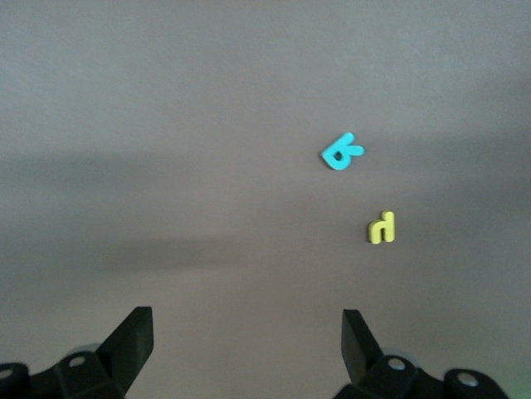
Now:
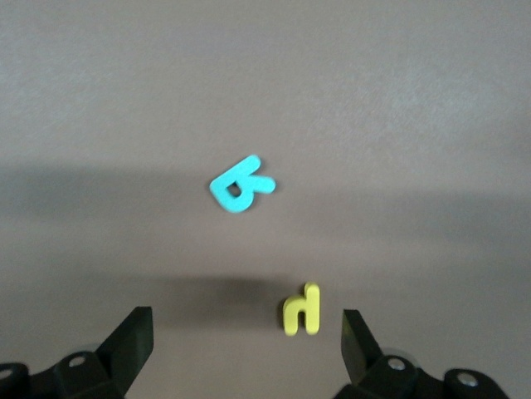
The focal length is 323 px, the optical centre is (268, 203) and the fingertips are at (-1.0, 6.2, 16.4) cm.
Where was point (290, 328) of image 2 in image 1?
[375, 239]
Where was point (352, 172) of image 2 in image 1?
[416, 131]
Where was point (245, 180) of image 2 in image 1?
[344, 149]
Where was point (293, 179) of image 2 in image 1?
[376, 144]
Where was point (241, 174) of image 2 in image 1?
[340, 145]
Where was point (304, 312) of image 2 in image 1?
[384, 228]
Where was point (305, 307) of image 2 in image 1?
[384, 225]
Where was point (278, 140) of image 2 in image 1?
[363, 120]
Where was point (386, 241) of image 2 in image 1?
[442, 175]
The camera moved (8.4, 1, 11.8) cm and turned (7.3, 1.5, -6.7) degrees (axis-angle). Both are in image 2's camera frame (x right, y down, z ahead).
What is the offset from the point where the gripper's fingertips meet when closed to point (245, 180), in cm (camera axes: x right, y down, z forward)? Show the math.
Same point in image 1: (344, 149)
Lens distortion: small
Without the rotation = (344, 149) rotated by (-7.3, -1.5, 6.7) degrees = (338, 199)
Shift in x = 338 - 245 = 93 px
Pixels from centre = 338 - 268 = 70 px
Depth = (focal length * move right - pixels from centre * move ahead) / shift = (323 * 8.4 - 70 * 11.8) / 93 = (2713.2 - 826) / 93 = 1887.2 / 93 = 20.3 cm
Right of the camera = (x - centre x) * depth / focal length = (245 - 268) * 20.3 / 323 = -1.4 cm
Down from the camera = (y - centre y) * depth / focal length = (180 - 203) * 20.3 / 323 = -1.4 cm
From the fingertips = (right, down, depth) - fingertips = (-1.4, -1.4, 20.3) - (-1.0, 6.2, 16.4) = (-0.4, -7.6, 3.9) cm
Is that point where the fingertips would close? no
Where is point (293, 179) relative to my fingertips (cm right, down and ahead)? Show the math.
Same point in image 1: (376, 144)
Lens distortion: small
Without the rotation = (376, 144) rotated by (-7.3, -1.5, 6.7) degrees = (369, 198)
Shift in x = 369 - 293 = 76 px
Pixels from centre = 369 - 268 = 101 px
Depth = (focal length * move right - pixels from centre * move ahead) / shift = (323 * 8.4 - 101 * 11.8) / 76 = (2713.2 - 1191.8) / 76 = 1521.4 / 76 = 20.0 cm
Right of the camera = (x - centre x) * depth / focal length = (293 - 268) * 20.0 / 323 = 1.5 cm
Down from the camera = (y - centre y) * depth / focal length = (179 - 203) * 20.0 / 323 = -1.5 cm
From the fingertips = (right, down, depth) - fingertips = (1.5, -1.5, 20.0) - (-1.0, 6.2, 16.4) = (2.5, -7.7, 3.6) cm
Is that point where the fingertips would close? no
